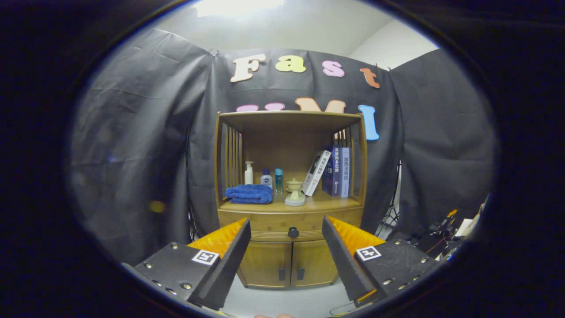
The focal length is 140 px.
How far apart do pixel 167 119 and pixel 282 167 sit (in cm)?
75.8

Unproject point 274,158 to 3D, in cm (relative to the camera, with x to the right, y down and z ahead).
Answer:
(-6.4, -4.0, 83.0)

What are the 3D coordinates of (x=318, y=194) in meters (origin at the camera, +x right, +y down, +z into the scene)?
(0.159, 0.168, 0.678)

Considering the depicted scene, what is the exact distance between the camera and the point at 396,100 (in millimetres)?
932

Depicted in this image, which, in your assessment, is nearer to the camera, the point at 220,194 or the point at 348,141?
the point at 220,194

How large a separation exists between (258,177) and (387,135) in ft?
3.337

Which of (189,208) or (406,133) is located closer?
(189,208)

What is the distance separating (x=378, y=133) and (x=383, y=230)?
1.109m

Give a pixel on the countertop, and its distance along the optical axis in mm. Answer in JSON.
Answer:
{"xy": [326, 204], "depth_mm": 523}

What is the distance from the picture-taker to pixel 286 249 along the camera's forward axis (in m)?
0.457

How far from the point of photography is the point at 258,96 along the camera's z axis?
0.889m

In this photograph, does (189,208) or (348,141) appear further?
(189,208)

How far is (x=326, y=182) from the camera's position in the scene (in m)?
0.726

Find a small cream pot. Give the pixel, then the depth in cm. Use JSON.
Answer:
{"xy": [295, 193], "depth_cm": 53.9}

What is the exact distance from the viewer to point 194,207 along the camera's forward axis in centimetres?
76.3

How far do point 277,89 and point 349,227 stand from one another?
1.046m

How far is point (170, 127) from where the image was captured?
597 millimetres

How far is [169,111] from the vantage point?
56.3 centimetres

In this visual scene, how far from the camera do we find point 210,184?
792 millimetres

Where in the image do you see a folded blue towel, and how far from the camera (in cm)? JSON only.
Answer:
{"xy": [250, 194], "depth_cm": 52.2}

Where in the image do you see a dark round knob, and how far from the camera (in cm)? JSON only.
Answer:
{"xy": [294, 232], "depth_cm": 42.3}
